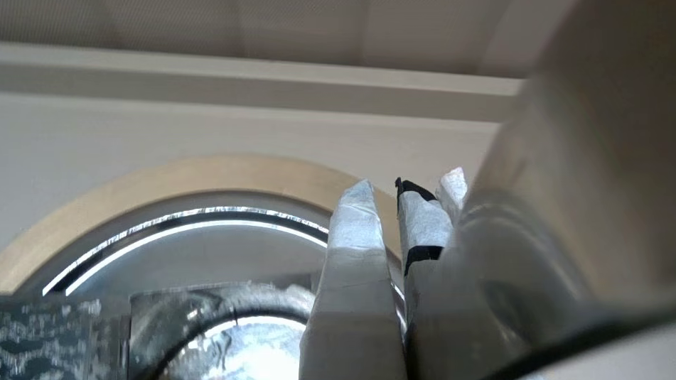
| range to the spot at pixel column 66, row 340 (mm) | 195 |
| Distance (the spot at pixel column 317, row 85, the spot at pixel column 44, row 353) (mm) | 200 |
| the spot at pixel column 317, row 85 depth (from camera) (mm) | 292 |
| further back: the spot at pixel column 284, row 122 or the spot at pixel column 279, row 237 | spot at pixel column 284, row 122 |
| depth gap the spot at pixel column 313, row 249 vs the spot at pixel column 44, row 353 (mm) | 72 |
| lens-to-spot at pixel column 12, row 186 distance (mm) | 271 |
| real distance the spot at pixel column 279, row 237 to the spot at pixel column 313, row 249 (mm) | 21 |
